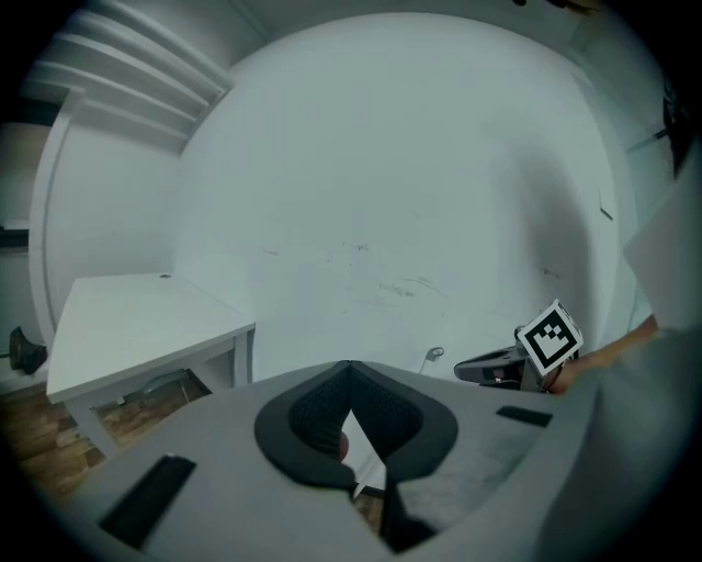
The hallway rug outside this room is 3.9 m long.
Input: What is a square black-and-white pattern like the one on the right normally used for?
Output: Letting cameras track position
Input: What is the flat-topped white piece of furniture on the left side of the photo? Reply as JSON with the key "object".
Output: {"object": "table"}
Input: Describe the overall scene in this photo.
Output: A wide fisheye view shows a room with a large, pale wall that has some scuff marks on it. A white table stands on the left over a wood-look floor, and dark gripper fingers are at the bottom. On the right, a person's arm reaches toward a device with a black-and-white square marker on it.
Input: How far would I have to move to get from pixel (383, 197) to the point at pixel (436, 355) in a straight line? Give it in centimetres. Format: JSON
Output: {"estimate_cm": 41.1}
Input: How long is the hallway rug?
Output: 3.9 m
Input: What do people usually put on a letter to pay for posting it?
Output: A postage stamp
